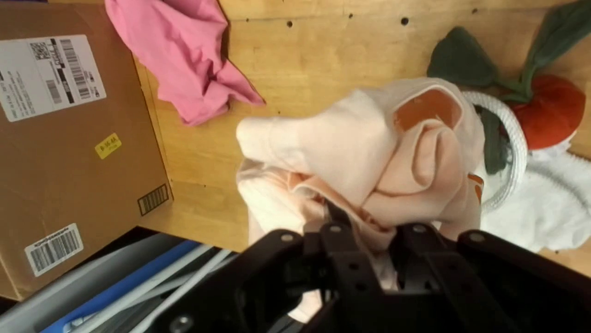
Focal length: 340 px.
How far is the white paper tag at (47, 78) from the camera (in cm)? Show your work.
Real size: about 10.4 cm
Endpoints: (37, 38), (55, 110)
Size in pixels = sqrt((55 - 37)^2 + (110 - 38)^2) = 74 px
Distance from the camera = focal length * real size / size in pixels = 340 * 10.4 / 74 = 47.8 cm
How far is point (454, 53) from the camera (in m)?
0.41
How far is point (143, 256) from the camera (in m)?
1.40
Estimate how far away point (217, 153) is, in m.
0.65
